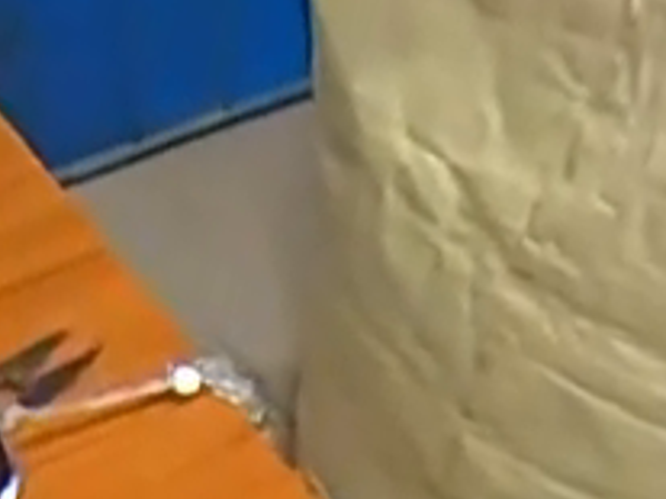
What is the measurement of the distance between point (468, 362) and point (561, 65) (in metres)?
0.15

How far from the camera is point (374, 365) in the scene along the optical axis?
0.99 meters

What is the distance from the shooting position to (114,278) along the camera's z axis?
1.986 ft

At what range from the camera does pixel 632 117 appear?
83.6 centimetres

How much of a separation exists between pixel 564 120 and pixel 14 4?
875 millimetres

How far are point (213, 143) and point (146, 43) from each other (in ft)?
0.47

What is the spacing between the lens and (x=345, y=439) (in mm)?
1020

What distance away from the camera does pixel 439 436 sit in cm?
95.7

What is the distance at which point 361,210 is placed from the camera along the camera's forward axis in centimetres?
95.9

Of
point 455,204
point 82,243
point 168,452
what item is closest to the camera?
point 168,452

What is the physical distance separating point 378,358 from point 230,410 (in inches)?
17.19

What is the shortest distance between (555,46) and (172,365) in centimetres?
36.7

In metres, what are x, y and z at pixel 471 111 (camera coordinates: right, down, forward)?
(0.066, -0.066, 0.902)

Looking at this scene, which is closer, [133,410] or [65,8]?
[133,410]

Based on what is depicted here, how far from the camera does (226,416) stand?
0.55 meters

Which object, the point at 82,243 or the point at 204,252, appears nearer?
the point at 82,243

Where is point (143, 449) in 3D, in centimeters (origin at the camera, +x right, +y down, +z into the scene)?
(-5.5, 5.8, 53.7)

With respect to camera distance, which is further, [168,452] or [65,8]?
[65,8]

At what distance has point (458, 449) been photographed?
37.32 inches

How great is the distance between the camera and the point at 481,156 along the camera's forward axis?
0.90m

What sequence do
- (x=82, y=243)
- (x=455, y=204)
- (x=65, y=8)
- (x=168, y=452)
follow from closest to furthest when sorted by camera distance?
(x=168, y=452), (x=82, y=243), (x=455, y=204), (x=65, y=8)

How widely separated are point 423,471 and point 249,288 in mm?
782

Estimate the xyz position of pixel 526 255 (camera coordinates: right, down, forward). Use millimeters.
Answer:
(90, 3, 885)
